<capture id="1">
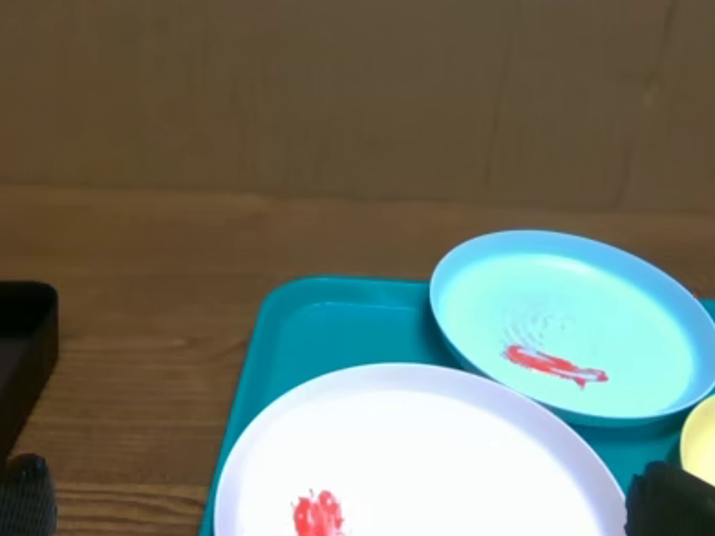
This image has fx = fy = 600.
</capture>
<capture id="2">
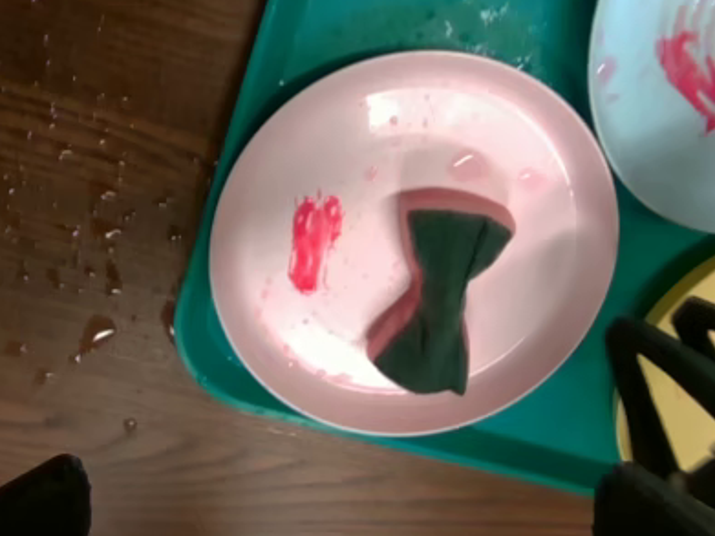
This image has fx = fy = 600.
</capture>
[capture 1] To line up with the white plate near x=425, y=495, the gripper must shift right.
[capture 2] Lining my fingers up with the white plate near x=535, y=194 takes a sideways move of 9.0 centimeters to the right.
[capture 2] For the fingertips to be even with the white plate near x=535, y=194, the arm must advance 19.8 centimeters.
